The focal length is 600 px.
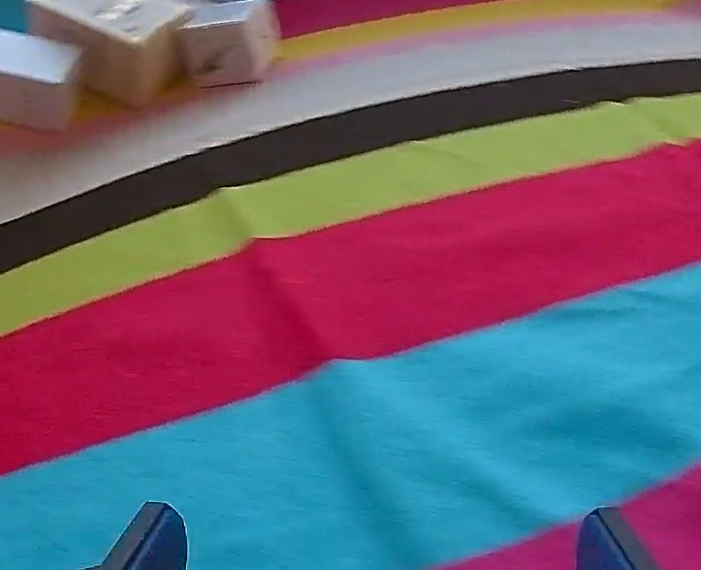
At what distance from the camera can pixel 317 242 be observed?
0.678ft

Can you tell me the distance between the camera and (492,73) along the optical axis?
29.0 centimetres

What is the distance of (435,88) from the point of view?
28.2 cm

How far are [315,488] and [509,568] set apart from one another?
5.0 centimetres

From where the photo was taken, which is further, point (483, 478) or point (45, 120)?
point (45, 120)

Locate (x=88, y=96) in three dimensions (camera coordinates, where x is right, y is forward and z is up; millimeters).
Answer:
(-159, 329, 117)

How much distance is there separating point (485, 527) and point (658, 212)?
0.136 metres

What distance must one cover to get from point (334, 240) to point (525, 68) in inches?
6.42

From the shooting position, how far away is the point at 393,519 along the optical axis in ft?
0.429

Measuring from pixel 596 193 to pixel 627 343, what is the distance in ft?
0.239

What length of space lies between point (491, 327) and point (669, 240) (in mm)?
77

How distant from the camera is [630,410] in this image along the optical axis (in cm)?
14.1

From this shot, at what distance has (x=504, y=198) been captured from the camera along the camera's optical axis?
21.2 cm

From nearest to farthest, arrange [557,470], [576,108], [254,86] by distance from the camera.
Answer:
1. [557,470]
2. [576,108]
3. [254,86]

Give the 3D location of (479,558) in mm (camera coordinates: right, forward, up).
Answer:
(28, 120, -60)

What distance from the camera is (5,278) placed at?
225mm

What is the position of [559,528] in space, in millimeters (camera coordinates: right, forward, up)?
(47, 122, -55)

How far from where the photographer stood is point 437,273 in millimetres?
188

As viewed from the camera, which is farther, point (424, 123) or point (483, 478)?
point (424, 123)

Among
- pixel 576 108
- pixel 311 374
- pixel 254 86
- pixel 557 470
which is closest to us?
pixel 557 470

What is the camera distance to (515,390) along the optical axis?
152 millimetres
